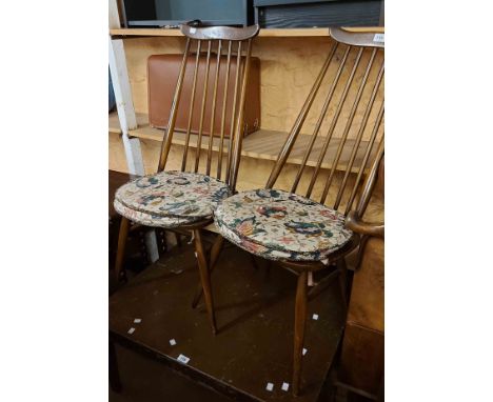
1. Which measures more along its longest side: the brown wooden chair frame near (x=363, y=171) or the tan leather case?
The brown wooden chair frame
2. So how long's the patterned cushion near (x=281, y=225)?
34 centimeters
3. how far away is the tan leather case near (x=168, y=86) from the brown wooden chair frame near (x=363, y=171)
77 centimeters
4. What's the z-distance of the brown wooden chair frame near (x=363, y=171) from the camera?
131 centimeters
